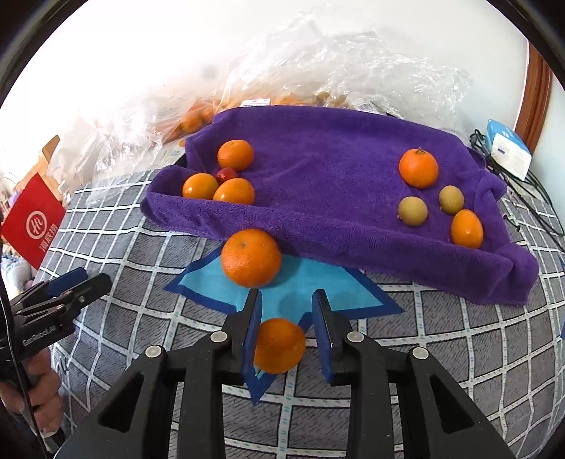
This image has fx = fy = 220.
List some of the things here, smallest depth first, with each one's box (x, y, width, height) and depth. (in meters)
orange fruit: [254, 318, 52, 57], 0.101 m
orange fruit: [451, 209, 33, 40], 0.127 m
orange fruit: [220, 229, 62, 59], 0.130 m
orange fruit: [213, 178, 42, 27], 0.167 m
orange fruit: [399, 148, 40, 41], 0.170 m
orange fruit: [182, 173, 36, 26], 0.176 m
small red fruit: [215, 167, 23, 17], 0.194 m
purple towel: [141, 106, 397, 198], 0.197 m
orange fruit: [217, 140, 37, 32], 0.207 m
clear plastic bag: [218, 15, 253, 123], 0.277 m
orange fruit: [180, 111, 22, 22], 0.318 m
orange fruit: [200, 104, 14, 20], 0.332 m

